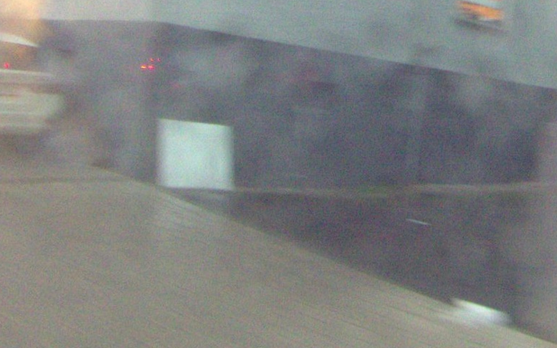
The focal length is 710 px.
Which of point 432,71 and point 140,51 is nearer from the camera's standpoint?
point 140,51

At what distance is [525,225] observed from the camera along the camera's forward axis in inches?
338

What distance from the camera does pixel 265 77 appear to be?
9596 mm

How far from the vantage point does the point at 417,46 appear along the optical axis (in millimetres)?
11288

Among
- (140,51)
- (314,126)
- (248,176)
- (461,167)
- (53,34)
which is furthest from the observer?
(461,167)

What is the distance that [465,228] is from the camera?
8.20m

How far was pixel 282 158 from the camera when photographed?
9934 millimetres

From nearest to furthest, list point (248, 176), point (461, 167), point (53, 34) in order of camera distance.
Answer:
point (248, 176)
point (53, 34)
point (461, 167)

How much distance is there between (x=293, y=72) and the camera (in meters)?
9.89

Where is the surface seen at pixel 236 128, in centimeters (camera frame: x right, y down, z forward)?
(-52, -57, 938)

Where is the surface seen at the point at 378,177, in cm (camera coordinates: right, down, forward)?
(158, 5, 1101)

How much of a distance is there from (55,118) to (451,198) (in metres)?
5.79

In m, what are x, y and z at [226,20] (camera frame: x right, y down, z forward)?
(-0.65, -1.93, 9.29)

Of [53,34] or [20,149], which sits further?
[53,34]

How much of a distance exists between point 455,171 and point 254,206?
13.9ft

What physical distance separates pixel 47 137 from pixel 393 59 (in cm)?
513

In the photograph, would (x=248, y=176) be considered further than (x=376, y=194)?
No

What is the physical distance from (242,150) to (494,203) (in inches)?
158

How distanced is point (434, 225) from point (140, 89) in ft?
12.5

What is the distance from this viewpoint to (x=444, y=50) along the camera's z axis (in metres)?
11.8

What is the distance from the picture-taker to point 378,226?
36.6 feet

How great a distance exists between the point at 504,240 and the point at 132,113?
463cm

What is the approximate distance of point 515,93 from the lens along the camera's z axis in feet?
41.9
